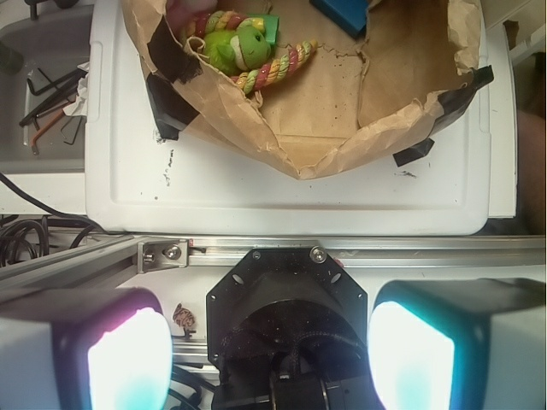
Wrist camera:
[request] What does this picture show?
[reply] A robot gripper with two brightly glowing fingers faces a white surface with a brown paper bag on it, which holds a green toy with colorful rope and a blue object.
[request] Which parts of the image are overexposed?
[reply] The glowing gripper fingers at the bottom
[request] Give the depth of the point at column 44, row 114 relative to the camera. In inches, please. Return JSON.
[reply] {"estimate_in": 13.9}
[request] If I'm looking through this camera, how far away is the point at column 176, row 170? In inches, please. Return JSON.
[reply] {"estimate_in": 11.1}
[request] What depth would a depth sensor at the camera report for the point near column 256, row 201? In inches, please. Return JSON.
[reply] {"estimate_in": 11.2}
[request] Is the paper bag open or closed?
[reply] Open
